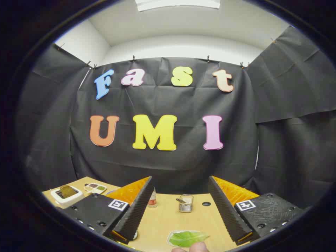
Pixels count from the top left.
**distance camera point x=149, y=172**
The photo places point x=149, y=172 at a depth of 846 millimeters.

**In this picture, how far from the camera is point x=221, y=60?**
The depth of point x=221, y=60 is 934 millimeters.

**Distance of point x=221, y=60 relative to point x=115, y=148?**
distance from point x=115, y=148 to point x=221, y=60 is roughly 1456 millimeters

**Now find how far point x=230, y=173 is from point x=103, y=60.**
Straight-line distance, point x=103, y=60 to point x=230, y=173: 2083 millimeters.

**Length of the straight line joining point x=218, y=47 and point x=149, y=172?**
The vector from point x=218, y=47 to point x=149, y=172 has a length of 1756 millimeters.

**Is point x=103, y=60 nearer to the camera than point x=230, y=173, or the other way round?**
Of point x=103, y=60 and point x=230, y=173, the one nearer the lens is point x=230, y=173.

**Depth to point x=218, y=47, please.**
Point x=218, y=47 lies at roughly 964 millimeters from the camera.

